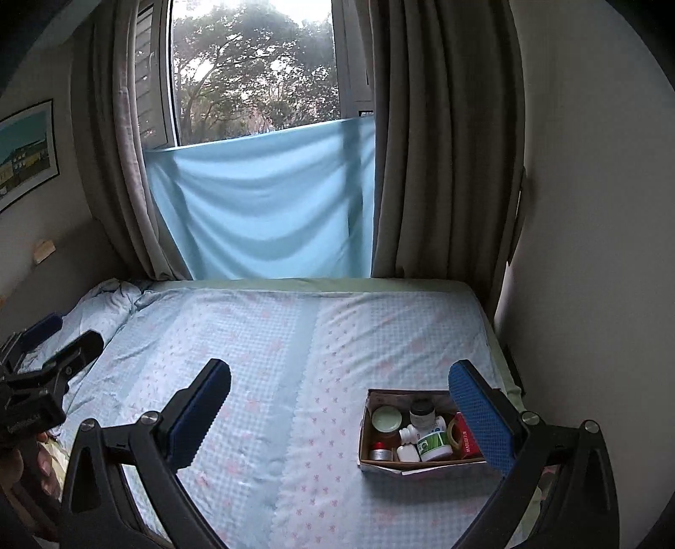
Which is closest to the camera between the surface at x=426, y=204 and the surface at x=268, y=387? the surface at x=268, y=387
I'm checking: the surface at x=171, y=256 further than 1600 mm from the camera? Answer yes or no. no
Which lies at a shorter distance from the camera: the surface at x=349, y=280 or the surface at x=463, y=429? the surface at x=463, y=429
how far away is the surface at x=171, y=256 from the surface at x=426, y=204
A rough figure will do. 1251 mm
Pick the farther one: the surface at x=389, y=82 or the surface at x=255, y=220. the surface at x=255, y=220
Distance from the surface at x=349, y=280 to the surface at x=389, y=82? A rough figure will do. 760 mm
